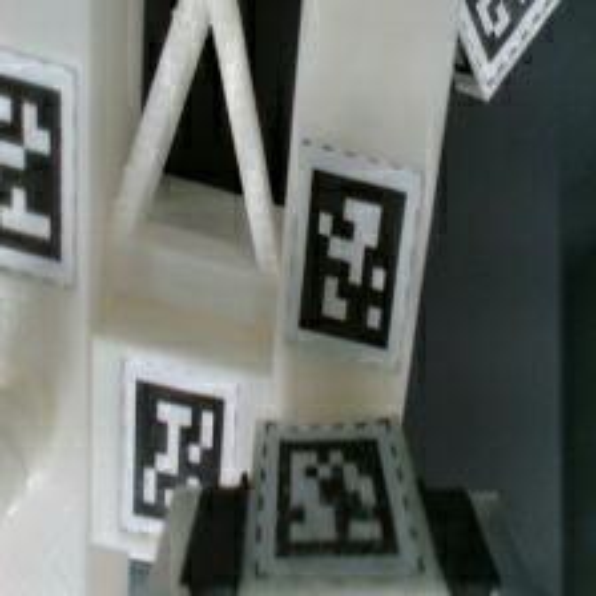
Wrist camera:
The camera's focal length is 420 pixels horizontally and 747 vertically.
### What's the distance to the point at 75,67 from the camera position? Answer in a sentence.
It's 7.8 cm away.

### The point at 325,251 is how far from the camera? Tell me briefly.
Depth: 8.5 cm.

### What's the distance from my viewpoint to the point at 498,480? Answer in a sentence.
That's 21.1 cm.

### In this image, which is closer: the point at 262,38 or the point at 83,549? Answer in a sentence.
The point at 83,549 is closer.

### The point at 262,38 and the point at 30,67: distance? Tell me briefly.
About 10.9 cm apart.

